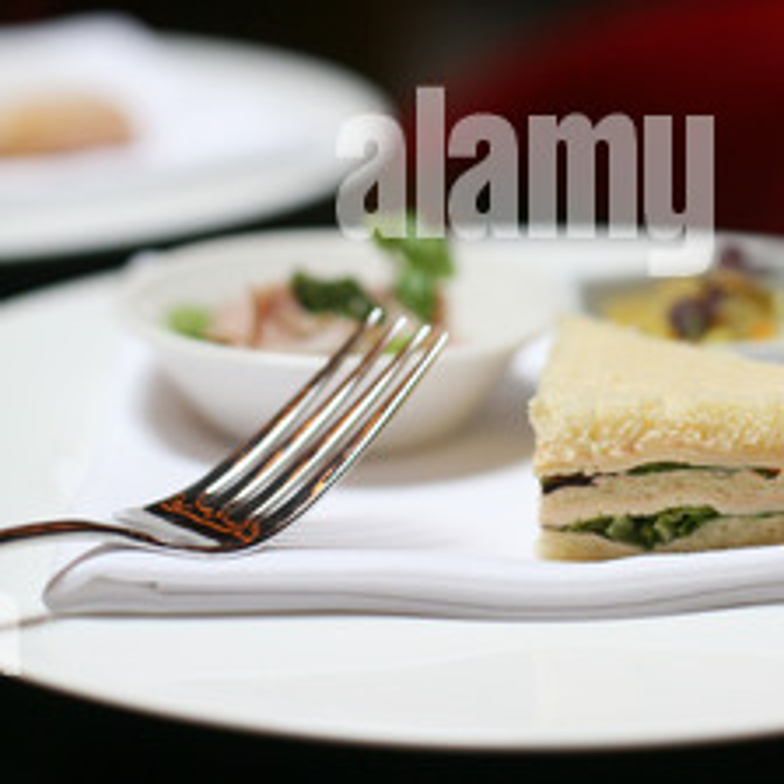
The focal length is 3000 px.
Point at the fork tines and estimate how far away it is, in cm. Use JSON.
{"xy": [327, 421], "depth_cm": 59.3}
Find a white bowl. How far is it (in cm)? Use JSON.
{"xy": [278, 376], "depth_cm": 61.6}
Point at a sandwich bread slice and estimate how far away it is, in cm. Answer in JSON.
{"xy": [701, 446], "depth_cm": 56.0}
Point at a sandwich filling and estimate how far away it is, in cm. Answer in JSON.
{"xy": [705, 505], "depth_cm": 56.3}
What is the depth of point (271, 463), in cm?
58.1
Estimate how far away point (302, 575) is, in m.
0.536
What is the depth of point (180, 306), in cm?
67.5
